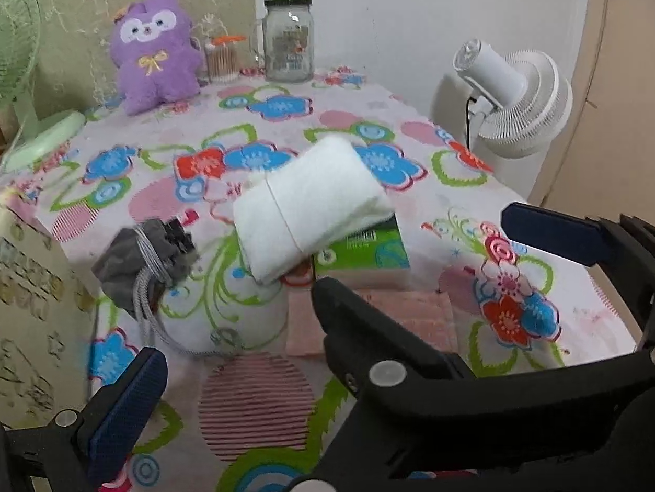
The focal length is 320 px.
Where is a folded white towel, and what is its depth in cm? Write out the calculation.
Location: (310, 208)
Opposite edges: (239, 240), (370, 170)
Span in pixels = √((370 - 239)² + (240 - 170)²) = 149 px
Real span ≈ 8.7 cm
Distance = focal length · real span / span in pixels = 320 · 8.7 / 149 = 18.7 cm
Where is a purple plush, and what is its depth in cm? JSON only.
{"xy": [153, 51], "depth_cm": 36.7}
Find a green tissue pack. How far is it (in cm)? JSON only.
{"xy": [368, 255], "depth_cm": 17.4}
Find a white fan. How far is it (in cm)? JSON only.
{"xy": [514, 98], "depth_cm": 51.4}
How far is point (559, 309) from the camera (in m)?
0.170
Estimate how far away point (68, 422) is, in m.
0.065
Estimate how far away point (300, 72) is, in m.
0.440
